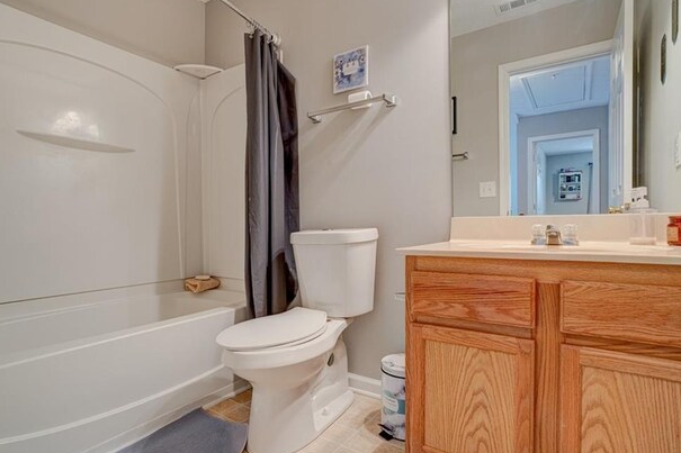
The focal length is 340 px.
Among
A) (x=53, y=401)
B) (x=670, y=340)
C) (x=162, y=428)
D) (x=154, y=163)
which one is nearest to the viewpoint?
(x=670, y=340)

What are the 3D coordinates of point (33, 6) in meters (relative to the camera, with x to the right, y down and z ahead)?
(-1.56, -1.12, 1.75)

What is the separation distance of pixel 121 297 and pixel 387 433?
5.33 feet

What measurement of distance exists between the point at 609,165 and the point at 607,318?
0.73 meters

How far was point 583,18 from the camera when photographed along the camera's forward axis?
132cm

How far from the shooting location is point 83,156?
6.08 feet

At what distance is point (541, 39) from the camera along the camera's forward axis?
1.40 m

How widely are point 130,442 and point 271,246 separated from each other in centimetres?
100

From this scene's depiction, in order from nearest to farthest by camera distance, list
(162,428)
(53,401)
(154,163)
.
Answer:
(53,401) → (162,428) → (154,163)

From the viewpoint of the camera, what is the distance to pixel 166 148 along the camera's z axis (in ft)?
7.28

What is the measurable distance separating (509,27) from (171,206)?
2.12m

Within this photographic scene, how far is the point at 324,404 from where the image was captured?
5.13 feet

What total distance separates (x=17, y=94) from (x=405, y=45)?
1851mm

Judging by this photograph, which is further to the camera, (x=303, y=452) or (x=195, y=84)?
(x=195, y=84)

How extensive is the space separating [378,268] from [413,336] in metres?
0.64

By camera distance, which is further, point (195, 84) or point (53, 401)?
point (195, 84)

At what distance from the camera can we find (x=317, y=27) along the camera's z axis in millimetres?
1915

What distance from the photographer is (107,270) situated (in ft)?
6.29

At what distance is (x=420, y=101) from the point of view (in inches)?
63.1

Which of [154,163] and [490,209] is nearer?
[490,209]

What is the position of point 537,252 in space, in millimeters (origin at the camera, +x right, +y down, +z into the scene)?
(536, 71, 920)

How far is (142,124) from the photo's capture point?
2.09 meters

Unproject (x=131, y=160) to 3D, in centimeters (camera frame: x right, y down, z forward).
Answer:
(-125, -40, 205)
